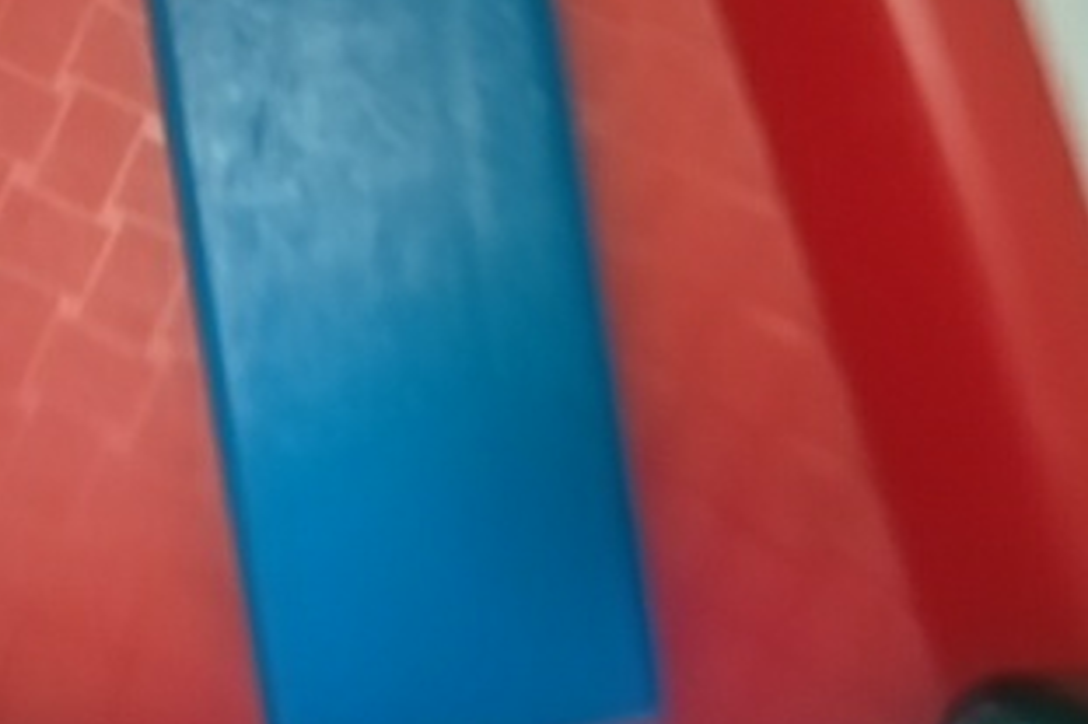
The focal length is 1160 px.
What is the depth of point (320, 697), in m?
0.097
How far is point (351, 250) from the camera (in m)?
0.097
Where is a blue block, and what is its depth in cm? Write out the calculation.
Position in the image: (372, 148)
Endpoints: (209, 367), (596, 303)
Size in pixels = √((596 − 209)² + (367 − 303)²) = 392 px
Real size ≈ 3.3 cm
Distance from the camera = focal length × real size ÷ size in pixels = 1160 × 3.3 ÷ 392 = 9.8 cm
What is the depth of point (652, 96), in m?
0.111
